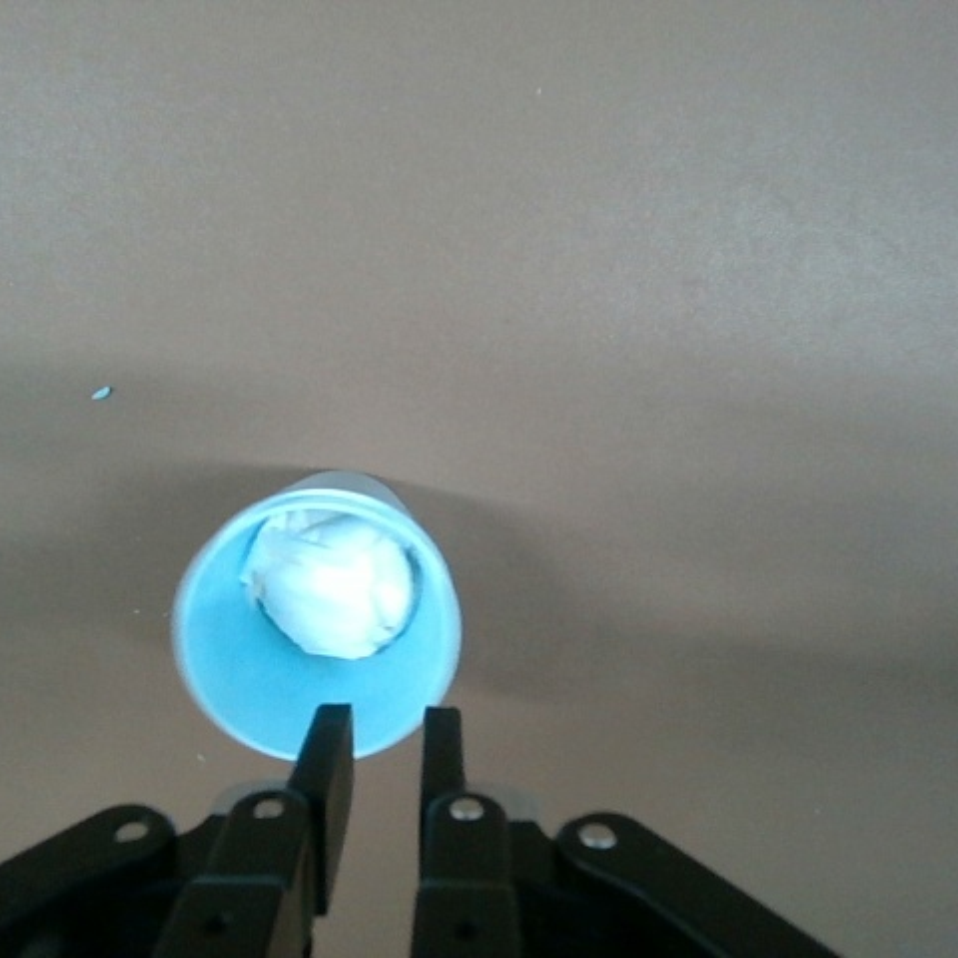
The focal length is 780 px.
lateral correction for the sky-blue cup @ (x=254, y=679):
left
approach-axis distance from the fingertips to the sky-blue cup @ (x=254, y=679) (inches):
3.0
